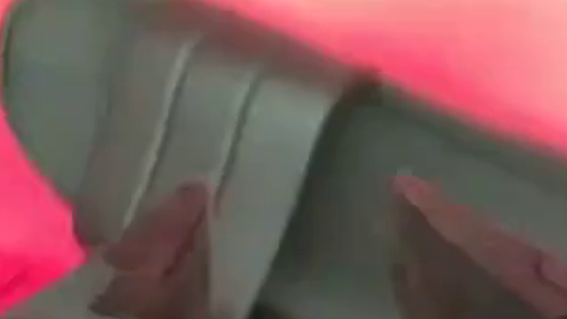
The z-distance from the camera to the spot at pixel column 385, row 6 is 0.217m.
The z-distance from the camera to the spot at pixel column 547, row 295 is 0.067m.
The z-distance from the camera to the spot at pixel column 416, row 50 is 0.219m.
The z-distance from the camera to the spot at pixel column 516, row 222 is 0.199m.
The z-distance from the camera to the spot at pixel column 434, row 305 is 0.087m.
